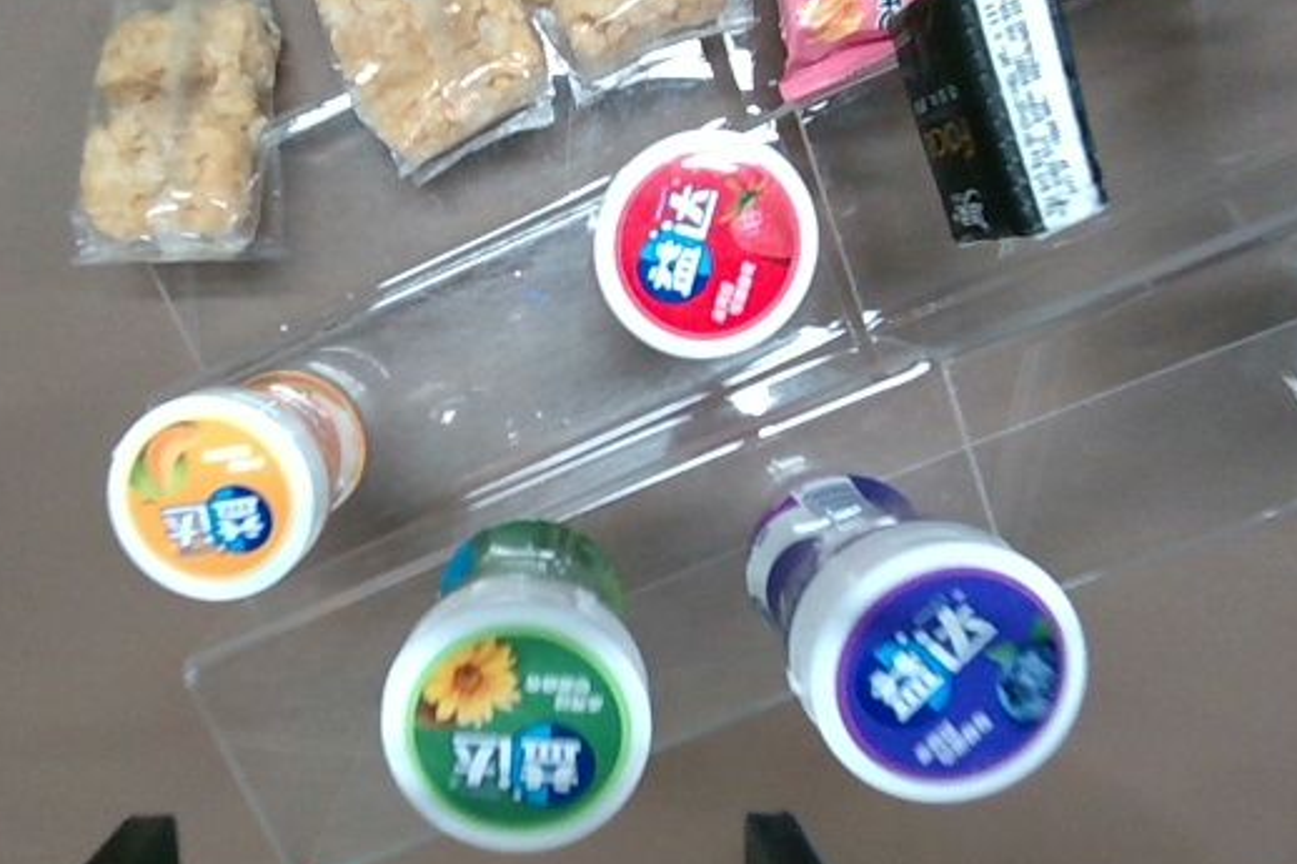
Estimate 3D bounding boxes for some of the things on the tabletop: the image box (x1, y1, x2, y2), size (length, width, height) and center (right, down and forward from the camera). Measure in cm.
white plastic object: [108, 371, 366, 601]; [5.5, 5.3, 17.3]; [-12.0, 0.6, 32.3] cm

